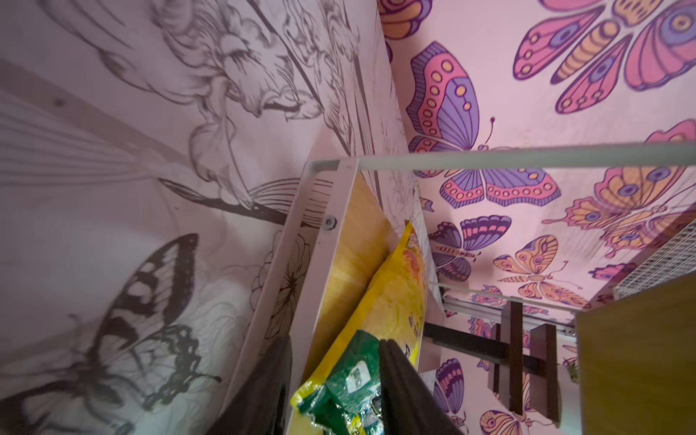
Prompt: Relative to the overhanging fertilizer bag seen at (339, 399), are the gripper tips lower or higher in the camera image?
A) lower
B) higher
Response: B

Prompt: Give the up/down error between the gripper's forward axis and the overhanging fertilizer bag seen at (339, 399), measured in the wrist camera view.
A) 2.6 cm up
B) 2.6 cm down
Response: B

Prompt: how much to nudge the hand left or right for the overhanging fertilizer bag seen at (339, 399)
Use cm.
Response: 0.1 cm right

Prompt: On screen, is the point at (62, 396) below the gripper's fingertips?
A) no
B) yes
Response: B

